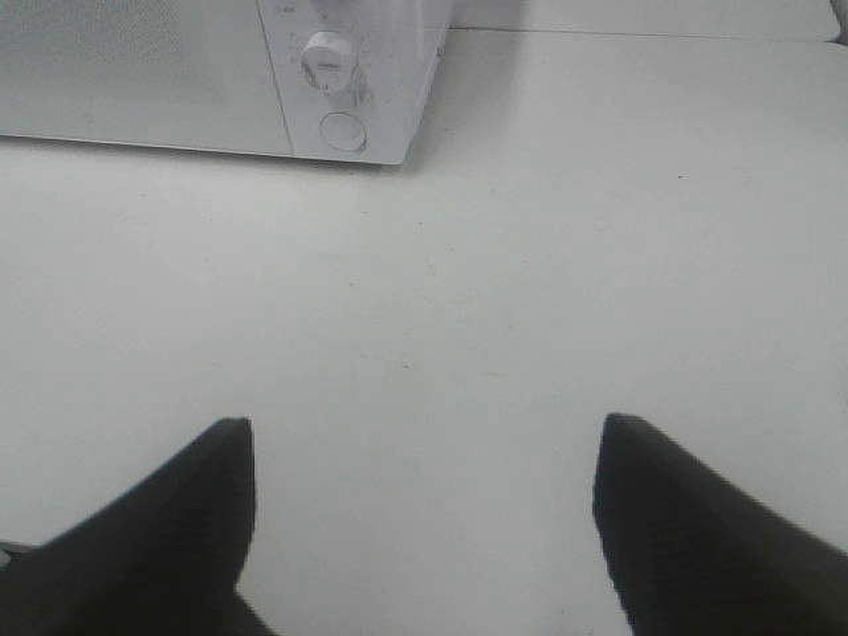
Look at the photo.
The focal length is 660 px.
lateral/vertical alignment correction for the knob
(in inches) Format: JSON Positive means right and down.
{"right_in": -2, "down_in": -2}
Estimate the distance from the fingertips to the round button. (in inches) Format: JSON
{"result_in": 17}
If we only count the gripper's forward direction, how far is the knob from the fingertips? (in inches) Format: JSON
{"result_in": 15}
